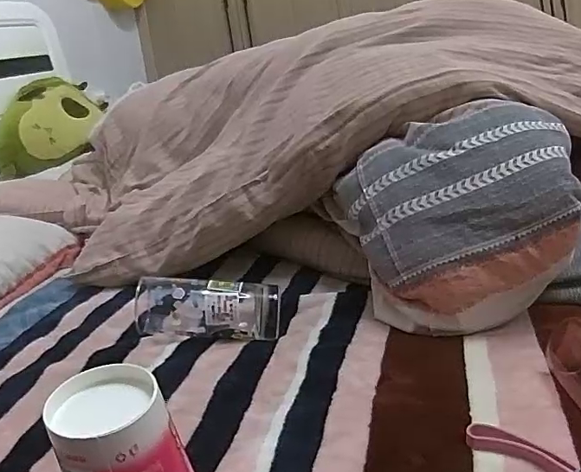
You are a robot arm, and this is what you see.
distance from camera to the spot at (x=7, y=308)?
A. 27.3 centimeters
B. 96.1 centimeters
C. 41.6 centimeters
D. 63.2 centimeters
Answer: D. 63.2 centimeters
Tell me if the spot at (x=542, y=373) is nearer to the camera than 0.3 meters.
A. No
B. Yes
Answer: A. No
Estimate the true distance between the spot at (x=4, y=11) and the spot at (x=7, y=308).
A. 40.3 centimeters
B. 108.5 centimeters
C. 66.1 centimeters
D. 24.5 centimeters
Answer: B. 108.5 centimeters
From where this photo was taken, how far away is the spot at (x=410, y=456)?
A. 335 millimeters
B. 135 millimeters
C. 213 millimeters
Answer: A. 335 millimeters
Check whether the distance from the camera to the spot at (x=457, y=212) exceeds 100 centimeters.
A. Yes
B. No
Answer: B. No
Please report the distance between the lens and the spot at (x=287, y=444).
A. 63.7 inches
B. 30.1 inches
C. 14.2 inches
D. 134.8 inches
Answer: C. 14.2 inches
